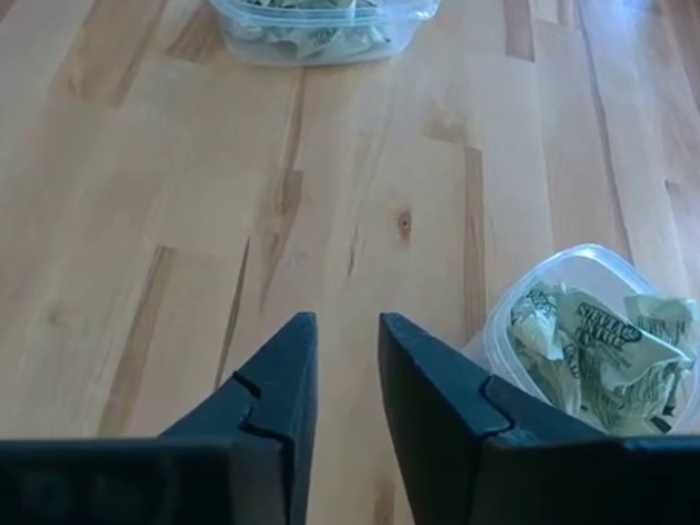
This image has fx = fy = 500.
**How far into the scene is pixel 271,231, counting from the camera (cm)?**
26.2 centimeters

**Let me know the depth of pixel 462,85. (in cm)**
34.6 centimeters

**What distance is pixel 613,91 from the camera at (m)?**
0.381 meters

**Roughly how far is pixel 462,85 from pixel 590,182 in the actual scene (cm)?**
10.5 centimeters

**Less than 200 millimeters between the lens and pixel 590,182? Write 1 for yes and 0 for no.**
0

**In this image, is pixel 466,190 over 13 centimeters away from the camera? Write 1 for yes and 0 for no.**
1

